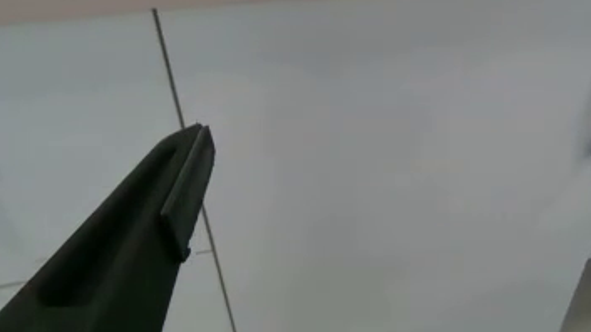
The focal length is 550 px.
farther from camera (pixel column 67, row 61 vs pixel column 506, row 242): Pixel column 506, row 242
